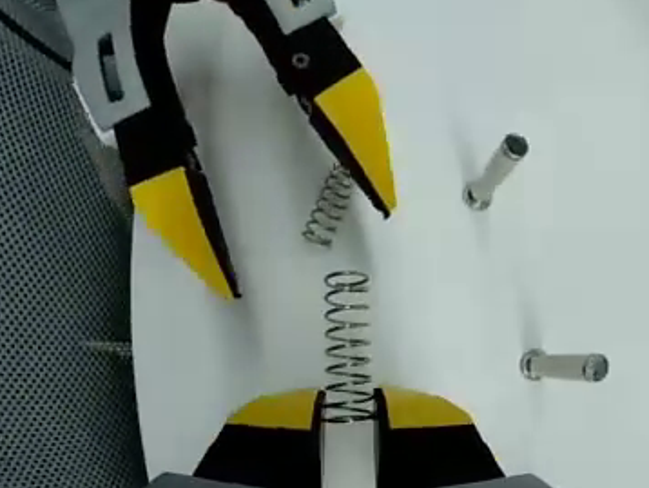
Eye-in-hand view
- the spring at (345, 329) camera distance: 18 cm
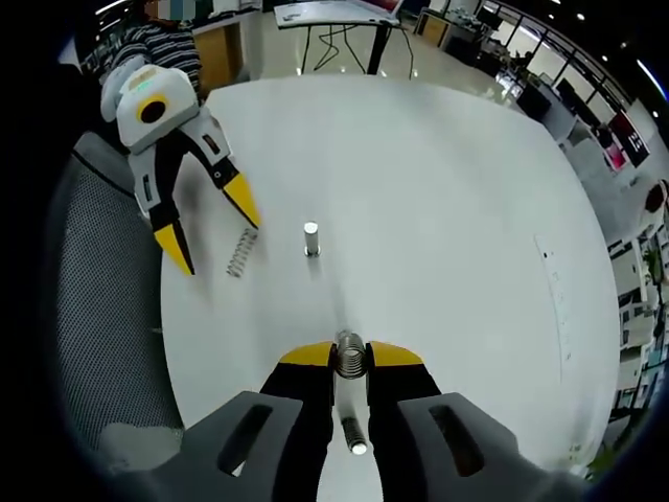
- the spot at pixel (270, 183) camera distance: 26 cm
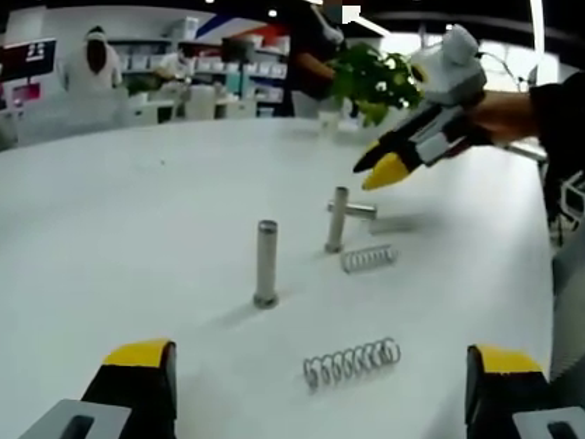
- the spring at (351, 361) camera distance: 15 cm
